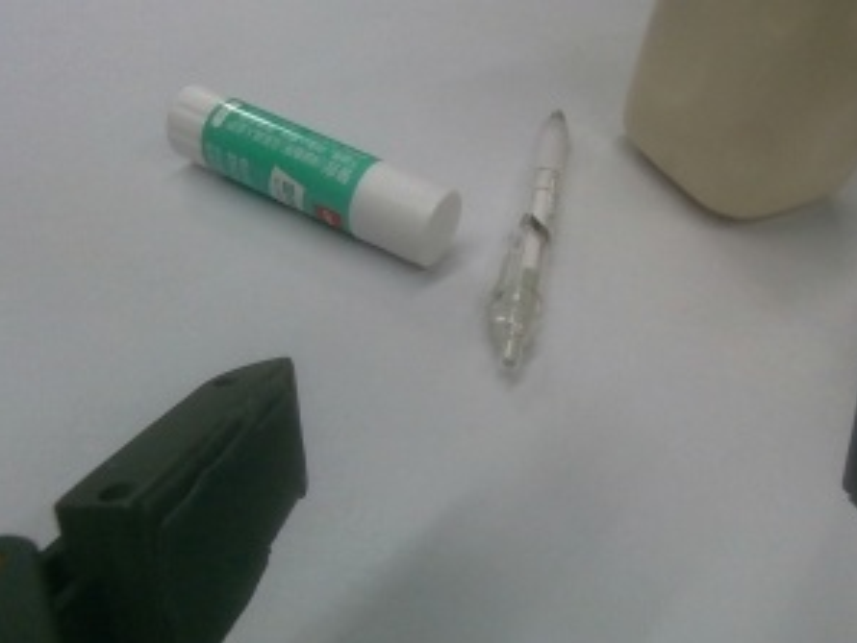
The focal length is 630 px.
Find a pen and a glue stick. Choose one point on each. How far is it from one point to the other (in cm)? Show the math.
Pen: at (515, 304), depth ≈ 18.7 cm
Glue stick: at (321, 177), depth ≈ 18.8 cm
Gap across the image ≈ 7.0 cm
Depth gap = 18.8 - 18.7 = 0.1 cm
Straight-line distance = √(gap across the image² + depth gap²) = √(7.0² + 0.1²) = 7.0 cm
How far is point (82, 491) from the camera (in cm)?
5.9
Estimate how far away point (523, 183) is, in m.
0.24
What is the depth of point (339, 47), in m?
0.29
